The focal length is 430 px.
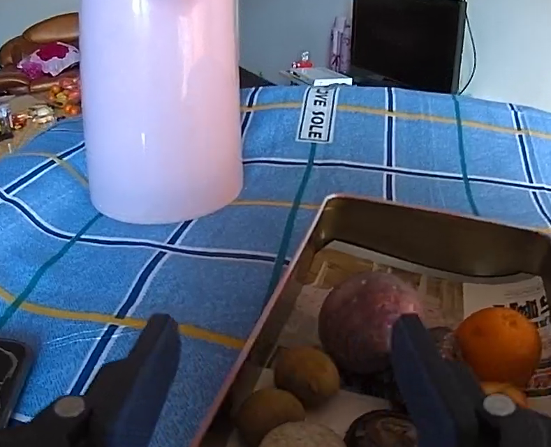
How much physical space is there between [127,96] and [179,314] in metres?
0.155

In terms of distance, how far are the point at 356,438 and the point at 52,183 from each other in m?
0.313

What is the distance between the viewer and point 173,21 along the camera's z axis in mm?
257

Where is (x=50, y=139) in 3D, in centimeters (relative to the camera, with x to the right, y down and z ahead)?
(-23.4, -8.6, 39.4)

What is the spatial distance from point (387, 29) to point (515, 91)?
68.8 cm

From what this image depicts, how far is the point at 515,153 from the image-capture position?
15.99 inches

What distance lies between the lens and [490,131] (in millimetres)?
422

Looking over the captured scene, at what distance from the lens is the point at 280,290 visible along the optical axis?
186 millimetres

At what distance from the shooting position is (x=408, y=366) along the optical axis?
3.92 inches

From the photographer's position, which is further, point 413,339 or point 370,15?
point 370,15

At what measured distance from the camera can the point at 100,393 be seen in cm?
8.2

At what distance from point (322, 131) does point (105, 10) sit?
0.252 metres

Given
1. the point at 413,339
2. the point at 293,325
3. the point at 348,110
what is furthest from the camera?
the point at 348,110

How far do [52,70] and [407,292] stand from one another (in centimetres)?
332.4

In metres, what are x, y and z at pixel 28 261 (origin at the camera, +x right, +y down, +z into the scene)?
(-0.171, 0.027, 0.259)

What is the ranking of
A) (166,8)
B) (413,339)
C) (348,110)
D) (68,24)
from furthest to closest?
(68,24)
(348,110)
(166,8)
(413,339)

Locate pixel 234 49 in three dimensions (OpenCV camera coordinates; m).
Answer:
(-0.032, -0.135, 0.313)

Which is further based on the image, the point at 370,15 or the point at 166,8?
the point at 370,15

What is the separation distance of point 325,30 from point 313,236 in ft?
9.029

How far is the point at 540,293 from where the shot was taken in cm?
22.7

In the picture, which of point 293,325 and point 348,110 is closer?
point 293,325

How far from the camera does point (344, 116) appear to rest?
0.439m

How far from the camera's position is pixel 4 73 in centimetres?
266.3
